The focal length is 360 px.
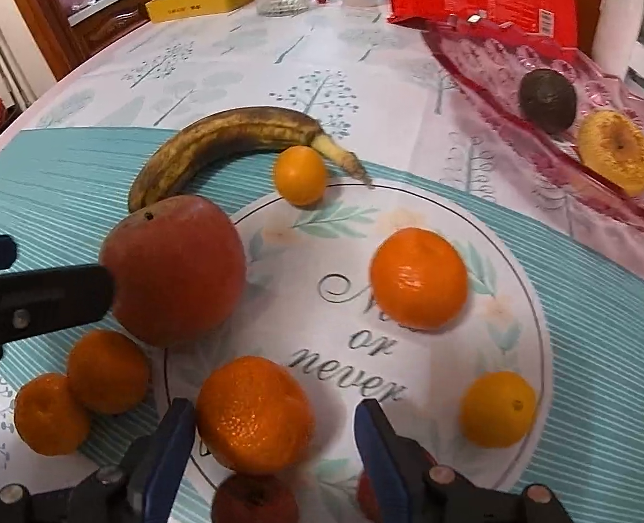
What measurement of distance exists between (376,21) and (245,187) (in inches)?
14.67

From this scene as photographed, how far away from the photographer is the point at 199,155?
0.682 ft

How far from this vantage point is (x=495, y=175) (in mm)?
222

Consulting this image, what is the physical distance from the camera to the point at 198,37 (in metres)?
0.406

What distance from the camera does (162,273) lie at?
12.1cm

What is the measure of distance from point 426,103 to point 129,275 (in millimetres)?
265

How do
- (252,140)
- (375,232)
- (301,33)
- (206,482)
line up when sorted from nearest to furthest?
(206,482) < (375,232) < (252,140) < (301,33)

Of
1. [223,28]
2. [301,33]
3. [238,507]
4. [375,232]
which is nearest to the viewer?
[238,507]

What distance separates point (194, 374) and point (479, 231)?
0.572ft

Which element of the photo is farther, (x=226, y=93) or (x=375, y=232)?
(x=226, y=93)

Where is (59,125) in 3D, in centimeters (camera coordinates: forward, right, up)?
(30.7, -29.5, 17.5)

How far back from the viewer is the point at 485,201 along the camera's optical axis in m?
0.208

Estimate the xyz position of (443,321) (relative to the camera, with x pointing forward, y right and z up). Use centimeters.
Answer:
(14.3, 5.2, -2.4)

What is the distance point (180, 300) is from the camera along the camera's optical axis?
12.5 cm

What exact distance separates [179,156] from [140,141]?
0.094m

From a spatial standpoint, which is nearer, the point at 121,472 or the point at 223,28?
the point at 121,472

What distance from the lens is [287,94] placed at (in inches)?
11.10

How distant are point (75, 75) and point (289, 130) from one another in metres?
0.473

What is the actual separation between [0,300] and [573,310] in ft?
0.815

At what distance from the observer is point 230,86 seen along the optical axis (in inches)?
11.73

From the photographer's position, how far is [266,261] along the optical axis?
0.184 meters

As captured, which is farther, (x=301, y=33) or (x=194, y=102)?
(x=301, y=33)

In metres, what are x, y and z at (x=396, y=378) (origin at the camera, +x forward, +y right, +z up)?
(0.148, 0.034, -0.051)
